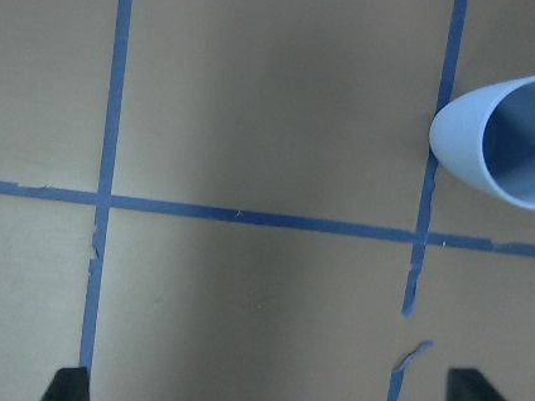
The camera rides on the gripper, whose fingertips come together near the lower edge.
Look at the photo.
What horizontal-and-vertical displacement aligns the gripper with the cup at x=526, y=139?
20.3 cm to the right and 5.4 cm up in the gripper's frame.
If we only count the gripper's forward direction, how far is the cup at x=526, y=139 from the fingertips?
Still 25.3 cm.
